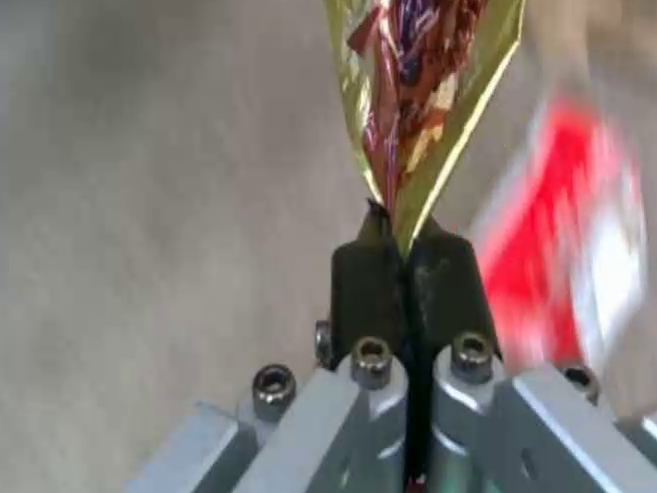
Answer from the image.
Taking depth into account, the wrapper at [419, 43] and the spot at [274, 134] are 257 mm apart.
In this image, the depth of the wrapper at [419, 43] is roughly 120 mm.
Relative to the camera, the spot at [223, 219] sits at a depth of 345 mm.
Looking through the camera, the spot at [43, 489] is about 289 mm away.
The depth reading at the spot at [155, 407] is 302 mm.
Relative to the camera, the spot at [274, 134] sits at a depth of 367 mm.
